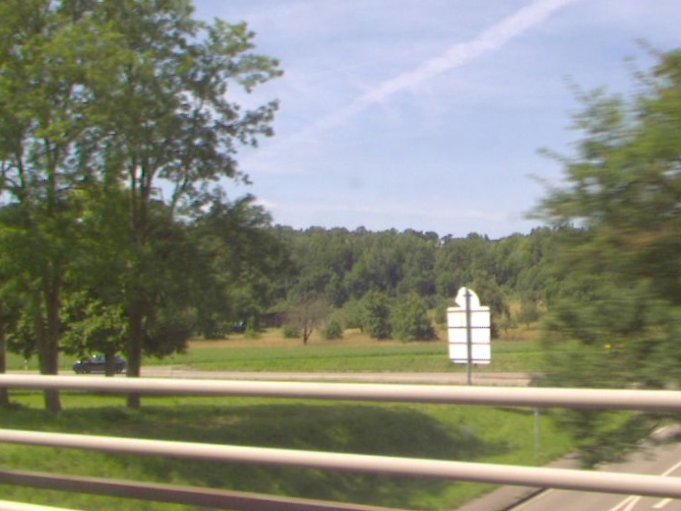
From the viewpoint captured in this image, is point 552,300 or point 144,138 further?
point 144,138

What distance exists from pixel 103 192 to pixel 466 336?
22.0 meters

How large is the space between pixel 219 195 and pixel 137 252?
26.2ft

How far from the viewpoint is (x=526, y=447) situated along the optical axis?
3993 centimetres

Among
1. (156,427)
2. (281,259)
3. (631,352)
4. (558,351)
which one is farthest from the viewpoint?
(281,259)

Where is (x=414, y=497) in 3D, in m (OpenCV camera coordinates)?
(2.48, 7.72, 31.41)

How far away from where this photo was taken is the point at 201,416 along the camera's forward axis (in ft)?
119

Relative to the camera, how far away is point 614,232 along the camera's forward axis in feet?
39.9

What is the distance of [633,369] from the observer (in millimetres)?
11999

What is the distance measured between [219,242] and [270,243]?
6.78ft

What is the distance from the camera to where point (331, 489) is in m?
31.9

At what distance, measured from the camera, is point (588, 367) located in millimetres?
13174

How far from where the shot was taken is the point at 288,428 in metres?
35.2

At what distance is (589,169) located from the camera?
12.5 metres

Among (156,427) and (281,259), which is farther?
(281,259)

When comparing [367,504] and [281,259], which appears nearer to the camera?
[367,504]

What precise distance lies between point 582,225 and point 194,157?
95.2 ft

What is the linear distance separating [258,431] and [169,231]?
29.1 feet

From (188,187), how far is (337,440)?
1067cm

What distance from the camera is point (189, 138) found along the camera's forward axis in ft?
109

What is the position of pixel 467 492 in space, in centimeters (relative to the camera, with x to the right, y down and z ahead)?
(439, 778, 3228)

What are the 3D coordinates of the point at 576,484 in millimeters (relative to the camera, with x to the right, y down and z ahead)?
(8627, 8042, 34187)

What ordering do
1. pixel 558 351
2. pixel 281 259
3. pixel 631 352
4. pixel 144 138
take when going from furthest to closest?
pixel 281 259, pixel 144 138, pixel 631 352, pixel 558 351
